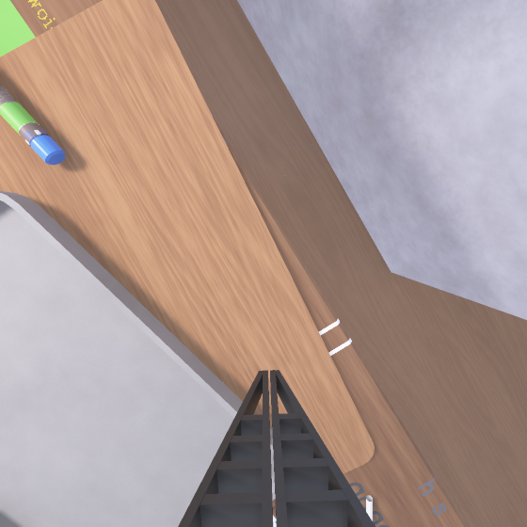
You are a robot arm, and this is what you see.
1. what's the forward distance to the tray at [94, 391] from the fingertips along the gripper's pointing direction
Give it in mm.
It's 51 mm.
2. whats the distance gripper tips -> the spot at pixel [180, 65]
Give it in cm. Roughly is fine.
The gap is 17 cm.
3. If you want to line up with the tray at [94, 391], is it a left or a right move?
Pretty sure it's left.
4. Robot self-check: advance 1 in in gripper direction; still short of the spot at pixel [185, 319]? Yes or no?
Yes
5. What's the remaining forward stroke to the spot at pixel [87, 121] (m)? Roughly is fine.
Around 0.06 m forward.
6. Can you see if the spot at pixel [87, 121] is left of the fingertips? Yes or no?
Yes
